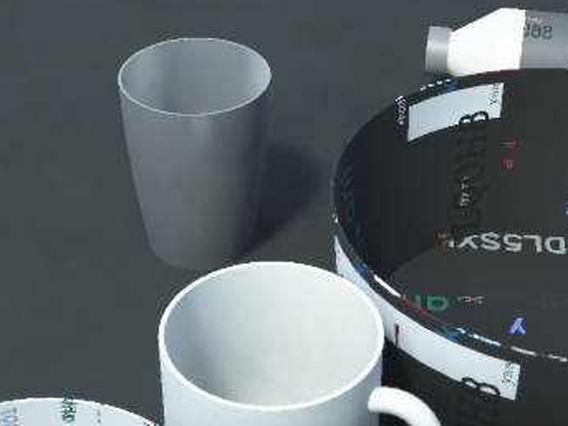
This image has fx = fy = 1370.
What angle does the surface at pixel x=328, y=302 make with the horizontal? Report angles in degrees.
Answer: 90°.
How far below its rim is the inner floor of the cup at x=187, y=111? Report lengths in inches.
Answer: 4 inches.
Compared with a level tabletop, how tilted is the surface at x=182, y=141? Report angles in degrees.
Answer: 88°.
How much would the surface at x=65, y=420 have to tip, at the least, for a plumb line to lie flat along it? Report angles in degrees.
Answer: 1°.
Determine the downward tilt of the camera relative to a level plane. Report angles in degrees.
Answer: 36°.
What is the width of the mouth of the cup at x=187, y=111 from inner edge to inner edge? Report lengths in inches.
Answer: 3 inches.
